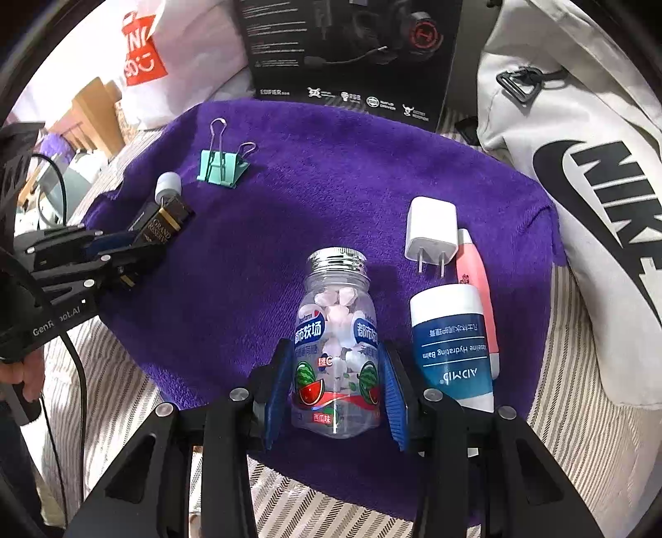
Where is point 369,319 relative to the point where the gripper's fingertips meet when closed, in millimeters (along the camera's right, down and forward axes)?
(13, -20, -20)

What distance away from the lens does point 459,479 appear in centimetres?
4.2

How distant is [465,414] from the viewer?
0.233 ft

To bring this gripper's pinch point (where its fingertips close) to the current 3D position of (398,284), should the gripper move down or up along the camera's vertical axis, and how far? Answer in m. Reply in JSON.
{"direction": "up", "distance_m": 0.035}

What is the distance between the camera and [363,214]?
15.7 cm

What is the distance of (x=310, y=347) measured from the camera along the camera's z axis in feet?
0.330

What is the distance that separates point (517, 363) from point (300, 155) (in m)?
0.200

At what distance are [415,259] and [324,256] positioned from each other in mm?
56

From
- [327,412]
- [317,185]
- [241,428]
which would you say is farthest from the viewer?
[317,185]

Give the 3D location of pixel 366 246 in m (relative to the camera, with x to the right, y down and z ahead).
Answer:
(0.018, -0.021, 0.148)

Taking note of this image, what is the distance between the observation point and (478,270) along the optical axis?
123 mm

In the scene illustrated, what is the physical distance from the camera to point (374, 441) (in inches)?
4.17

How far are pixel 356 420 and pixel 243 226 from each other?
5.32 inches

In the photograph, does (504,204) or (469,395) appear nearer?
(469,395)

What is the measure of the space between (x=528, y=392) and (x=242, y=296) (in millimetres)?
158

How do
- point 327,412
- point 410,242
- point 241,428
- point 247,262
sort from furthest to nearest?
point 247,262 > point 410,242 > point 327,412 > point 241,428

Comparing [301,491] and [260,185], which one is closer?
[301,491]

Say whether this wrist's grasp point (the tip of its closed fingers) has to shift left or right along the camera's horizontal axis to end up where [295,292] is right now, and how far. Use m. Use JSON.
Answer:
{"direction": "left", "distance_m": 0.024}

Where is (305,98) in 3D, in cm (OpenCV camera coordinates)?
(-3.3, -19.3, 21.8)

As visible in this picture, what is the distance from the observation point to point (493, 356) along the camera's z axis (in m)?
0.102

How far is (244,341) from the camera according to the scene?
13.0cm

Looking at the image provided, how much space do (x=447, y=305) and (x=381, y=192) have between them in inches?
3.84

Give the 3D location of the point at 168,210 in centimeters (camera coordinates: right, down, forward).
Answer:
(-12.5, -5.2, 15.4)

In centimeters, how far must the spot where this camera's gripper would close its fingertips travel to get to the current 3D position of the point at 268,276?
5.9

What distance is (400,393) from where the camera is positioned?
78 millimetres

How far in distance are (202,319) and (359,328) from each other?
9.5 cm

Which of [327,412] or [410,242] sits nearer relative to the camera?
[327,412]
